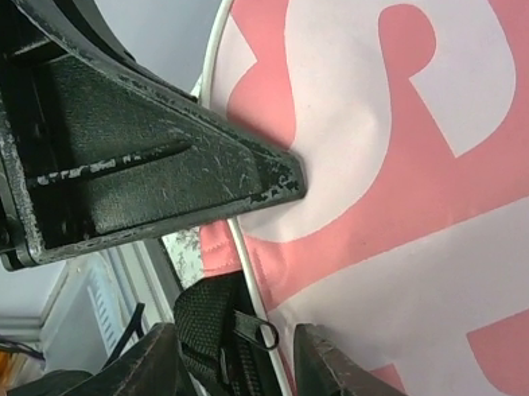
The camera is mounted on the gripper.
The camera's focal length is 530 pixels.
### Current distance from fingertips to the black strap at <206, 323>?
Straight-line range from the fingertips to the black strap at <206, 323>: 2.2 cm.

